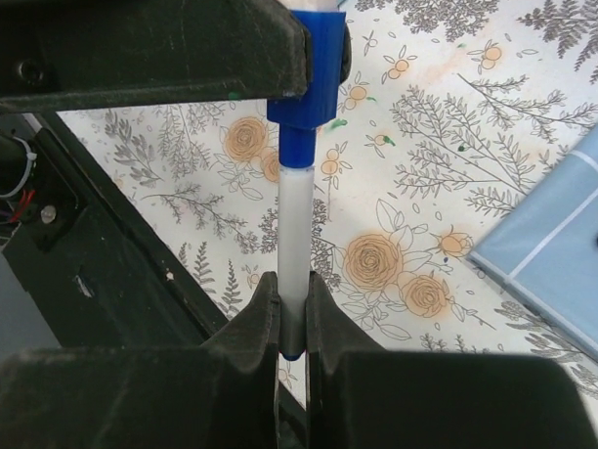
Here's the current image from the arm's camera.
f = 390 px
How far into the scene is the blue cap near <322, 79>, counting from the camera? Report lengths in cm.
7.9 centimetres
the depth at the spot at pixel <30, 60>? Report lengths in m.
0.094 metres
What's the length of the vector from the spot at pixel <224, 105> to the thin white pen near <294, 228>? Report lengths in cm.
26.3 centimetres
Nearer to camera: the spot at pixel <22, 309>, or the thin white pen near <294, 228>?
The thin white pen near <294, 228>
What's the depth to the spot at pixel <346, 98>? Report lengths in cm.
29.5 centimetres
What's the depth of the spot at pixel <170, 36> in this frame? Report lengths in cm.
8.1 centimetres
